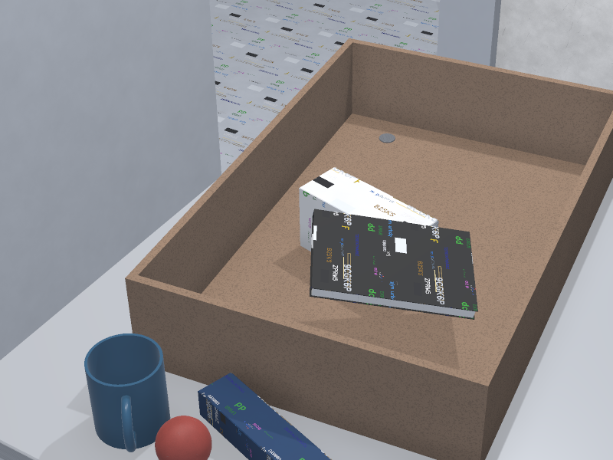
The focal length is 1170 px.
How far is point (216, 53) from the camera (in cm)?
333.0
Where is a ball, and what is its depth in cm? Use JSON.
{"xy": [183, 439], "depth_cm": 113.9}
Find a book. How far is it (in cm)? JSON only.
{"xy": [392, 264], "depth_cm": 127.5}
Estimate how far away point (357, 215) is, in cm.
132.2
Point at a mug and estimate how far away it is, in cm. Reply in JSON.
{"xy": [129, 404], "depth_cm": 114.5}
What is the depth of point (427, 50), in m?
3.327
